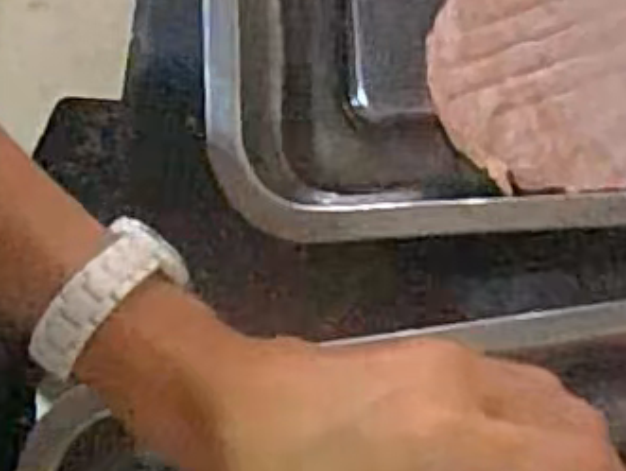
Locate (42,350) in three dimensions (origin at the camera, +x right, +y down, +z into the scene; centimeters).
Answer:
(-7.8, 3.3, 33.4)

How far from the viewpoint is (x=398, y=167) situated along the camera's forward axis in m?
0.48

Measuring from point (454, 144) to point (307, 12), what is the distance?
87mm

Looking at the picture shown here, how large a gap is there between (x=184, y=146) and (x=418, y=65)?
0.360 ft

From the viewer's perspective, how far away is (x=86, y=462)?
41.5cm

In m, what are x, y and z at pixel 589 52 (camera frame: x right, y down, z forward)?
(0.115, -0.077, 0.471)

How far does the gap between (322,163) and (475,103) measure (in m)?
0.07

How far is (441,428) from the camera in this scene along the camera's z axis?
1.034 feet

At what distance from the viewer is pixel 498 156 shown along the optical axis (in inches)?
18.13

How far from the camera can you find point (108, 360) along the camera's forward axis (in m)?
0.33

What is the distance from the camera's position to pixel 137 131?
20.06 inches

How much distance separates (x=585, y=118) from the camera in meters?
0.46

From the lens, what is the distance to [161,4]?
514mm

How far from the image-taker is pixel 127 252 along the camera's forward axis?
0.35m

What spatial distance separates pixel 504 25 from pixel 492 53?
0.047 feet

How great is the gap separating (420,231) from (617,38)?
0.13 metres

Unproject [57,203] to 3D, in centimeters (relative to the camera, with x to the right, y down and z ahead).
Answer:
(-7.8, -1.0, 35.3)
